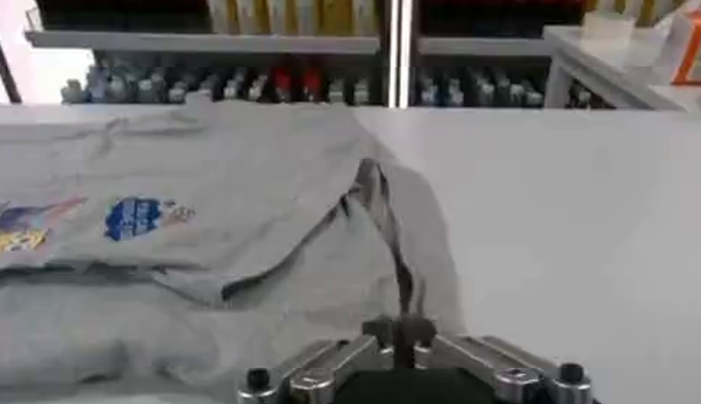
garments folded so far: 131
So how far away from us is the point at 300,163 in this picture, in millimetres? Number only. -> 424
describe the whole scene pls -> A grey garment with colourful printed graphics is laid out on a white tabletop, covering the left and middle of the view. A metal gripper is at the bottom edge, right by the fabric. Behind the table there are shelves lined with rows of bottle-like items.
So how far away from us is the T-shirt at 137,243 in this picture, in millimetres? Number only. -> 318
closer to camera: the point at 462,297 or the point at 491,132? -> point at 462,297
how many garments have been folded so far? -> 131 garments have been folded so far.
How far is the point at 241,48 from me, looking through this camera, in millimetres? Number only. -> 1255
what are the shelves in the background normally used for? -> They're for storing or displaying items.
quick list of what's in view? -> grey shirt, white table, gripper, stocked shelves
